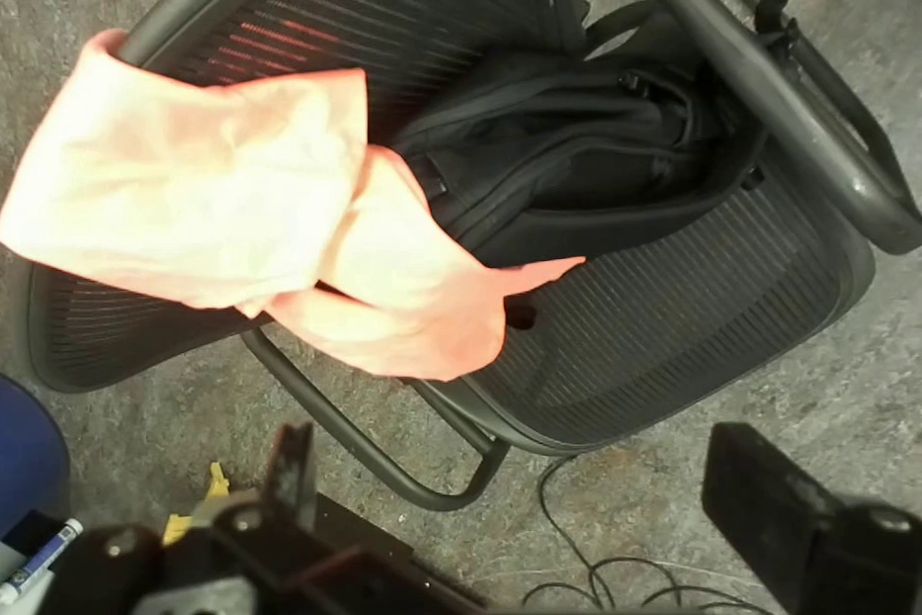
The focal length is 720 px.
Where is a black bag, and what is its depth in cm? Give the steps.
Location: (573, 154)
Edge pixels: (568, 57), (592, 256)
Size in the image = sqrt((592 - 568)^2 + (256 - 57)^2) = 200 px
True size: about 14.8 cm
Depth = focal length * true size / size in the image = 720 * 14.8 / 200 = 53.3 cm
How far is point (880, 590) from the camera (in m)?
0.091
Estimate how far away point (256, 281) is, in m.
0.485
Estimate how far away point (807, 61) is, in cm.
105.3
